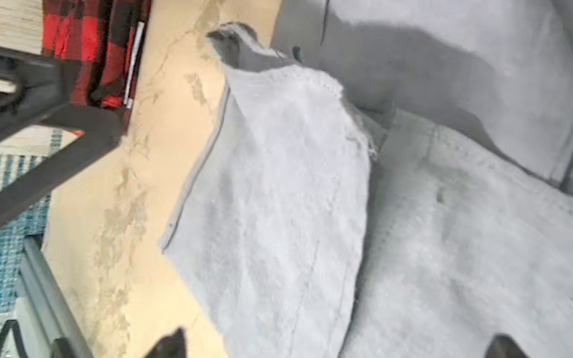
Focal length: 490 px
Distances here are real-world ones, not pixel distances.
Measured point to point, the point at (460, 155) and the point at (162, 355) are 11.9 cm apart.
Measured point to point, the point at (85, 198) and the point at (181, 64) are 23.1 cm apart.
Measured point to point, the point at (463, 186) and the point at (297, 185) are 7.0 cm apart.
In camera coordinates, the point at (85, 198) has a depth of 55.3 cm.
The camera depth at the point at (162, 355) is 9.4 cm.
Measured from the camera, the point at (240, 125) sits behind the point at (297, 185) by 5.4 cm.
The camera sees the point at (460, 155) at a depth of 17.0 cm.
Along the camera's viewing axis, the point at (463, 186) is 17.0 cm out.
